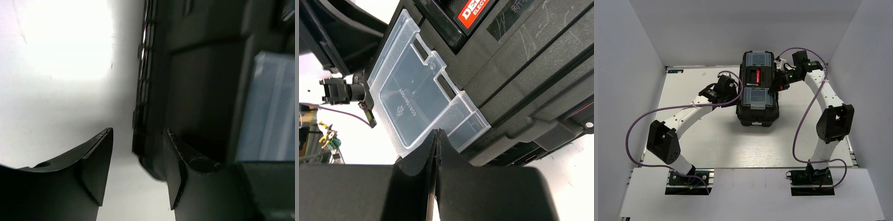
Weighing the spot at pixel (x=130, y=92) against the spot at pixel (x=215, y=126) for camera distance, the nearer is the spot at pixel (x=215, y=126).
How much farther the spot at pixel (x=163, y=185) is than the spot at pixel (x=15, y=152) from the camera: 3.6 inches.
The camera is separated from the spot at pixel (x=71, y=121) by 10.9 inches.
The Euclidean distance from the spot at pixel (x=15, y=152) to the spot at pixel (x=56, y=17) measures 7.9 inches.
